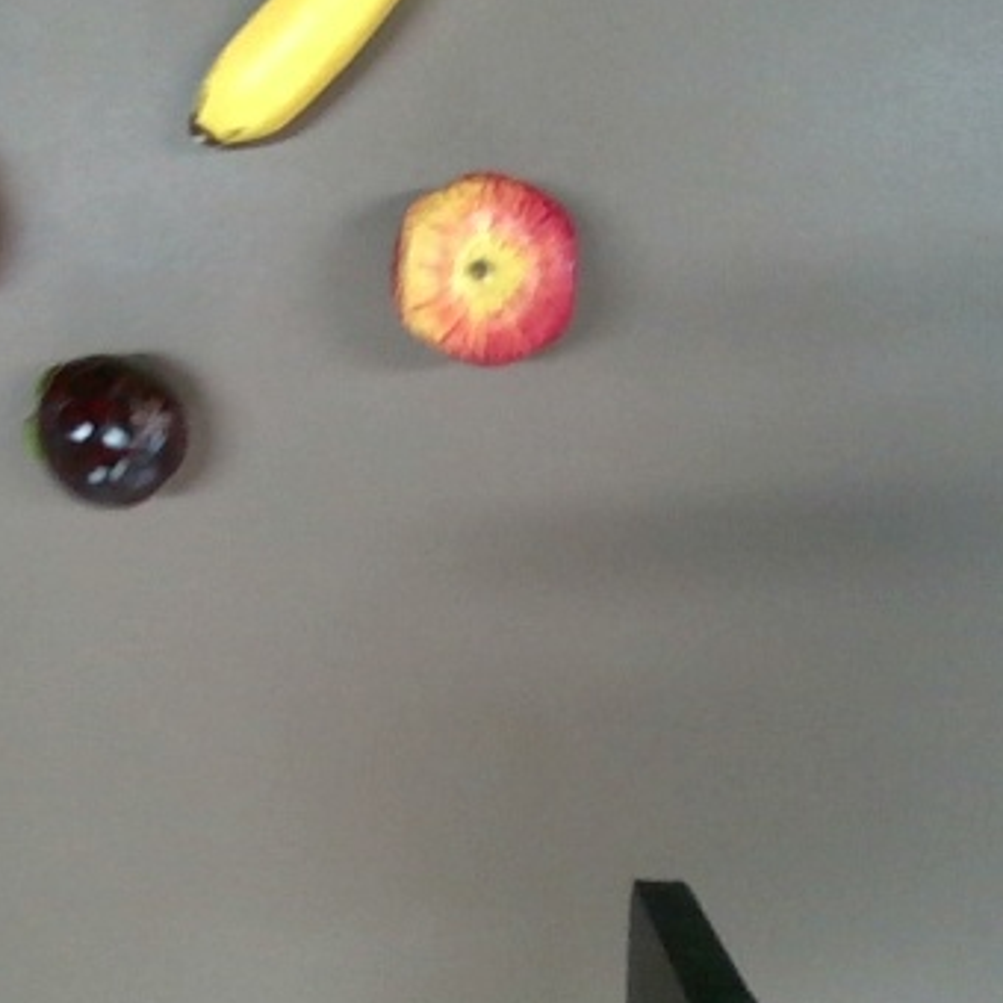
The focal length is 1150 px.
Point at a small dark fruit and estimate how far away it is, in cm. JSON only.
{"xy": [107, 423], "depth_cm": 43.6}
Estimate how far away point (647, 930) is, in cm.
13.9
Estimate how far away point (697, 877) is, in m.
0.527
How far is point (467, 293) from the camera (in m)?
0.406
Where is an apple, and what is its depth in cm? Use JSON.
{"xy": [488, 246], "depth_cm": 40.2}
